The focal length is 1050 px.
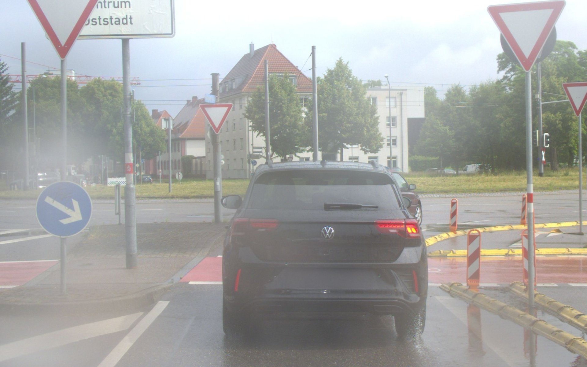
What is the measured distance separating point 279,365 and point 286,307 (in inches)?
19.3

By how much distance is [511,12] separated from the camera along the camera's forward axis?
1116 cm

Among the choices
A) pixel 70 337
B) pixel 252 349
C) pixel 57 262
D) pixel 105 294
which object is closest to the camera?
pixel 252 349

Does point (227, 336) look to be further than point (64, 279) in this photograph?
No

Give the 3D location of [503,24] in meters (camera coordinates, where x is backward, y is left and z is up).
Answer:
(-11.21, -2.27, 1.66)

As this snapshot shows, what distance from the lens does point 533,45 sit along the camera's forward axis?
11068mm

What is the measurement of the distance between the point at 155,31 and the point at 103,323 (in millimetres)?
5677

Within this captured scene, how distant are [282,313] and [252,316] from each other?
236 mm

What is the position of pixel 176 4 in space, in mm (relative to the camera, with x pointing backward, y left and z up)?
(-15245, 1675, 2533)

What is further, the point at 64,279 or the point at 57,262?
the point at 57,262

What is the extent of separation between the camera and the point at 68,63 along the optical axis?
11.2 meters

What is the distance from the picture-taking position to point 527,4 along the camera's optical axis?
11.3 m

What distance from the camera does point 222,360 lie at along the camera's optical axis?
8304 millimetres

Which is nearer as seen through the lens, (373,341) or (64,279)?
(373,341)

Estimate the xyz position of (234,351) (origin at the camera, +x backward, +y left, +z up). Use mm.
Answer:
(-8382, 453, -1367)

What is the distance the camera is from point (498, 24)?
449 inches

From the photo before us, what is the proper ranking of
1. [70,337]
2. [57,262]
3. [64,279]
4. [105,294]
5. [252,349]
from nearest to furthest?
[252,349] → [70,337] → [105,294] → [64,279] → [57,262]

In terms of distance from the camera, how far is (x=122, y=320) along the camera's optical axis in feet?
33.4

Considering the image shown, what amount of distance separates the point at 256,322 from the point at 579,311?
3828mm

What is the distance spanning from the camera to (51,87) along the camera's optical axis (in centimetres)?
1511

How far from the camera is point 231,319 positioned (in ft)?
27.5

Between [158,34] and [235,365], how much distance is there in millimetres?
8015

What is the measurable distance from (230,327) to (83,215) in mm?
3278
